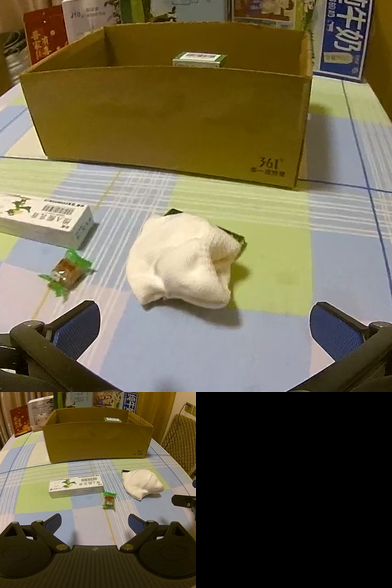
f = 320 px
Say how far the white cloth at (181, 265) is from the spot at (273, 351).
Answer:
Around 91 millimetres, point to point.
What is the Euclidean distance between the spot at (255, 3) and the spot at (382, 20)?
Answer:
Approximately 296 millimetres.
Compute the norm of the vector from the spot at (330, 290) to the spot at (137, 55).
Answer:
I'd say 455 millimetres.
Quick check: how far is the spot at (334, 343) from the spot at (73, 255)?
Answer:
Roughly 230 millimetres in a straight line.
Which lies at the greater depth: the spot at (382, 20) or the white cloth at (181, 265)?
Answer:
The spot at (382, 20) is the farther one.
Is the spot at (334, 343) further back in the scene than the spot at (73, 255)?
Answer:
No.
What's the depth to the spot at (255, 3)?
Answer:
546 millimetres from the camera.
